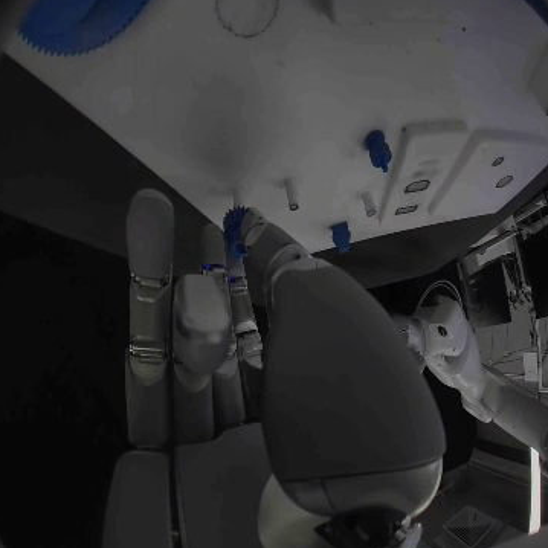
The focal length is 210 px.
Q: Straight-line distance, the spot at pixel 237,193 to the spot at pixel 406,264 (m)? A rough figure will do. Format: JSON
A: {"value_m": 0.46}
Q: Which is closest to the camera between the spot at pixel 315,78 and the spot at pixel 237,193? Format: JSON
A: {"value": "spot at pixel 315,78"}
Q: Along the viewing direction, how far away is the spot at pixel 420,215 (m)? A rough figure will do. Format: JSON
A: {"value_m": 0.22}
Q: I need the actual distance from the spot at pixel 223,130 to the spot at pixel 350,254, not the on-screen one. Measure in m. A rough figure will do. Format: JSON
A: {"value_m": 0.28}
Q: How far away from the viewer does the spot at pixel 406,264 sit (m)? A rough figure will do. Format: JSON
A: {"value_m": 0.44}
Q: The spot at pixel 350,254 and the spot at pixel 400,161: which is further from the camera? Format: JSON
A: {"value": "spot at pixel 350,254"}
